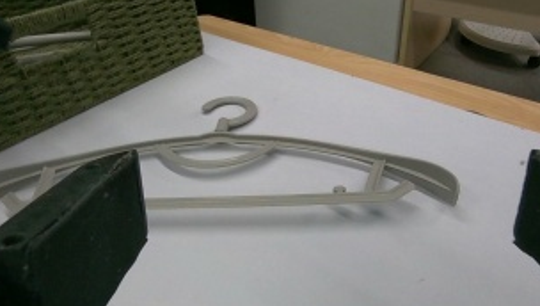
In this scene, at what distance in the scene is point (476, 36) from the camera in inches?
65.80

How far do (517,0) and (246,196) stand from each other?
1.29 m

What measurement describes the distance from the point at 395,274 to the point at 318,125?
0.609ft

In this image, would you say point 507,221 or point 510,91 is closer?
point 507,221

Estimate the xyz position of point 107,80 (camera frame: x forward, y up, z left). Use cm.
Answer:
(47.5, 8.7, 19.5)

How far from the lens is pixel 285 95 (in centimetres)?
46.0

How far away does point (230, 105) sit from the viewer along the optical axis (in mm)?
454

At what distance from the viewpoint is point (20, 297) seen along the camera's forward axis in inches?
2.36

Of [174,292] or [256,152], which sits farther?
[256,152]

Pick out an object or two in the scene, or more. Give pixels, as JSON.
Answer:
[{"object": "hanger", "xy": [290, 143]}]

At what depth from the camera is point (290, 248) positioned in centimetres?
29.0

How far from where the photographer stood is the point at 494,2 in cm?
122.1

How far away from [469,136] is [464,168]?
0.05m

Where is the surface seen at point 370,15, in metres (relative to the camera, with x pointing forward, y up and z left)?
(1.492, 0.548, -0.400)

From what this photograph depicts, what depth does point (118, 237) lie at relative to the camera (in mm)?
83

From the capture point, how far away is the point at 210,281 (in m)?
0.28

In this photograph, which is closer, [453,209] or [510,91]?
[453,209]

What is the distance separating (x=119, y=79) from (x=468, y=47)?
178.1 cm
